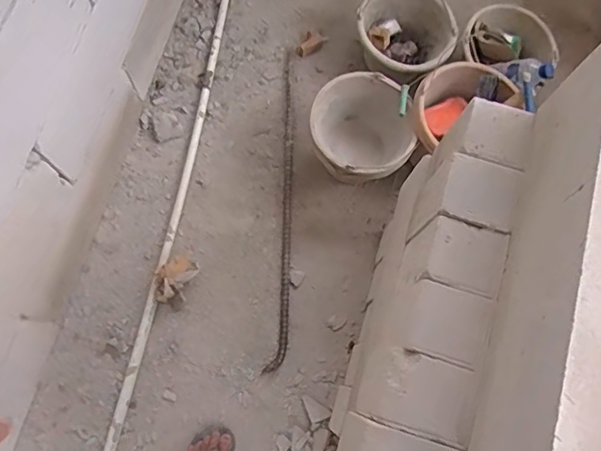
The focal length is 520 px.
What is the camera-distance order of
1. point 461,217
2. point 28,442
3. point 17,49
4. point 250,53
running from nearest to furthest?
point 461,217 → point 17,49 → point 28,442 → point 250,53

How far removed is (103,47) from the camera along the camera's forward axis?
43.03 inches

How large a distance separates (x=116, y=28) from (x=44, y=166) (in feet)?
1.135

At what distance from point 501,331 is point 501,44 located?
0.942 metres

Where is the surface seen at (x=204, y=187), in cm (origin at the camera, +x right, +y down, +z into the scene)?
(-25.0, -10.0, 136.0)

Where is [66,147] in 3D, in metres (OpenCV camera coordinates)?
(-0.470, -0.156, 1.049)

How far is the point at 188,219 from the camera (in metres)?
1.338

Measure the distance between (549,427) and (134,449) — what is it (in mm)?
989

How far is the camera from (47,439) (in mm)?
1189

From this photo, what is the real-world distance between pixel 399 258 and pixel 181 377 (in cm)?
63.6

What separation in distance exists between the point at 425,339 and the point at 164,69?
3.547 ft

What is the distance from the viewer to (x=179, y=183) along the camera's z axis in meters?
1.361

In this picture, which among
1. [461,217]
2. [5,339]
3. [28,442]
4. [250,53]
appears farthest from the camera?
[250,53]

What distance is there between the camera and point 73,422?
3.954 feet

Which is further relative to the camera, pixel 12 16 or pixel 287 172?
pixel 287 172

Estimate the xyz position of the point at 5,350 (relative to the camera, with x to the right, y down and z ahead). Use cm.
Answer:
(-57.4, 24.4, 101.8)

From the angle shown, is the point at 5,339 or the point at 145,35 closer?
the point at 5,339

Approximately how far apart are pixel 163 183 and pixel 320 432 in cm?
72.9

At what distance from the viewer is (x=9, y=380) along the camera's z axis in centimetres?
108.1

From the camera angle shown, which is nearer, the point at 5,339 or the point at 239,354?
the point at 5,339

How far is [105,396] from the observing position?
1.225 metres

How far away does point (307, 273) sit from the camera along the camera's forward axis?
131.3cm

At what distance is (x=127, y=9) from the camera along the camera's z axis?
1144 millimetres
